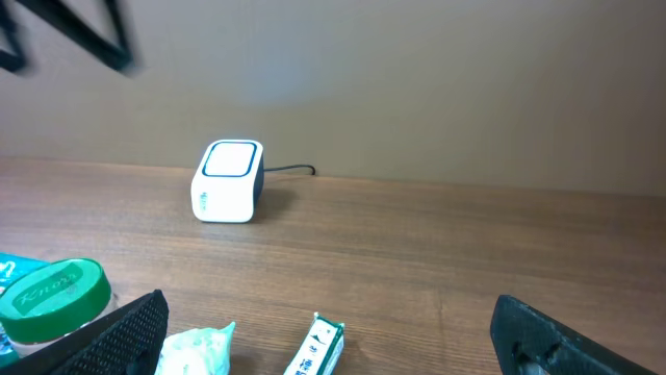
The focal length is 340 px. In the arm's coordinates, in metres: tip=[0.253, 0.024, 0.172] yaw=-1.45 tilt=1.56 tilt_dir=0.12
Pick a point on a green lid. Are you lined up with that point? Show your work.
Green lid: pixel (58, 297)
Where the gripper would land if it went straight down: below the image
Offset right in the image ≈ -0.195 m
Offset up in the image ≈ 0.111 m
Image right, in the arm's axes = (cos(yaw), sin(yaw)) = (cos(-1.45), sin(-1.45)) = (0.121, -0.993)
Image up, in the arm's axes = (-sin(yaw), cos(yaw)) = (0.993, 0.121)
Move = offset right × image right + offset up × image up = -0.195 × (0.121, -0.993) + 0.111 × (0.993, 0.121) = (0.087, 0.207) m
New position = tip + move = (0.253, 0.024) + (0.087, 0.207) = (0.340, 0.231) m
Distance to move = √(0.087² + 0.207²) = 0.225 m
Lined up (within 0.02 m)? 0.225 ≥ 0.02, so no
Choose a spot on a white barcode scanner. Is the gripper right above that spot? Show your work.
White barcode scanner: pixel (227, 181)
Where the gripper would land if it went straight down: below the image
Offset right in the image ≈ -0.146 m
Offset up in the image ≈ 0.364 m
Image right, in the arm's axes = (cos(yaw), sin(yaw)) = (cos(-1.45), sin(-1.45)) = (0.121, -0.993)
Image up, in the arm's axes = (-sin(yaw), cos(yaw)) = (0.993, 0.121)
Move = offset right × image right + offset up × image up = -0.146 × (0.121, -0.993) + 0.364 × (0.993, 0.121) = (0.344, 0.189) m
New position = tip + move = (0.253, 0.024) + (0.344, 0.189) = (0.597, 0.213) m
Distance to move = √(0.344² + 0.189²) = 0.393 m
Lined up (within 0.02 m)? 0.393 ≥ 0.02, so no
